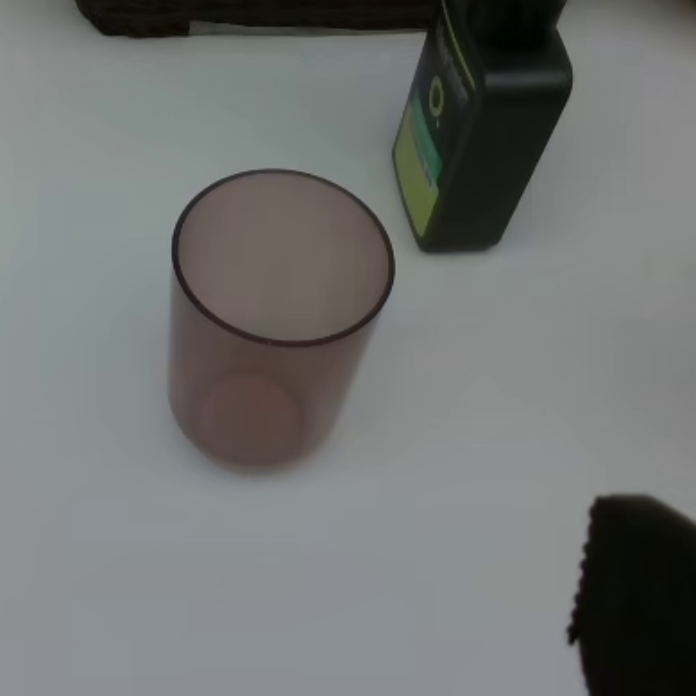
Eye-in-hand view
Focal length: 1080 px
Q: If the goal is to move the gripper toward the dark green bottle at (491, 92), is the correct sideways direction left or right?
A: right
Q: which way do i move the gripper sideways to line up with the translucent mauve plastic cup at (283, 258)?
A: right
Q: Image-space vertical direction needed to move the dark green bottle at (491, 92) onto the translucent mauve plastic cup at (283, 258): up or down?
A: down
